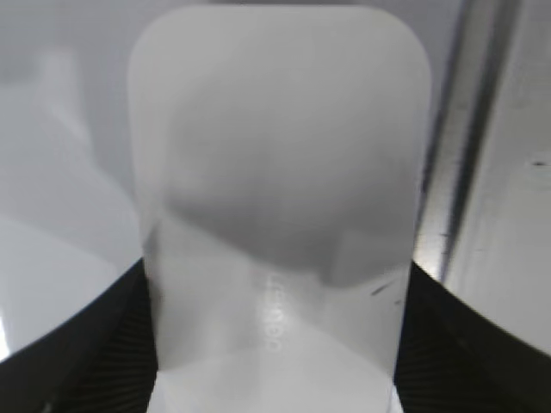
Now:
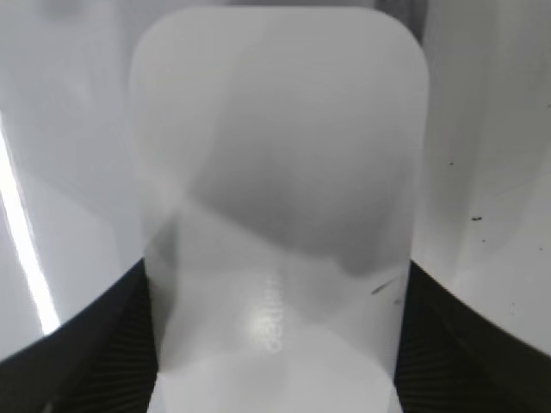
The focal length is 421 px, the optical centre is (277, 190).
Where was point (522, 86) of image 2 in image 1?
out of view
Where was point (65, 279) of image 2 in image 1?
[81, 228]
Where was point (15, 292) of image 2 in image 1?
[17, 246]
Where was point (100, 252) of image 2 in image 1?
[125, 194]
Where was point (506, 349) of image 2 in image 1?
on the gripper
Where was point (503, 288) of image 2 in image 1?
out of view
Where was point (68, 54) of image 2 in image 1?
out of view
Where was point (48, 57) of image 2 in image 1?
out of view
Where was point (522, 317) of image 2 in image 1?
out of view
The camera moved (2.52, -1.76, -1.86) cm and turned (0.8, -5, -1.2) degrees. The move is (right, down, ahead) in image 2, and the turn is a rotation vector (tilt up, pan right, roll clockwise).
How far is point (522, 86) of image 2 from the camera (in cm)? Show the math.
In image 1: out of view, so can't triangulate
Estimated depth ≈ 12.2 cm
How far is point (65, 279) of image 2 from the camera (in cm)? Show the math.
In image 1: (81, 228)
Lens distortion: small
Corrected for the turn = (81, 228) rotated by (-0.8, 5, 1.2) degrees = (123, 229)
Disparity in x = 123 − 65 = 58 px
Pixels from centre = 123 − 277 = -154 px
Depth = (focal length × move right − pixels from centre × move ahead) ÷ disparity = (421 × 2.52 − (-154) × (-1.86)) ÷ 58 = (1060.92 − 286.44) ÷ 58 = 774.48 ÷ 58 = 13.4 cm
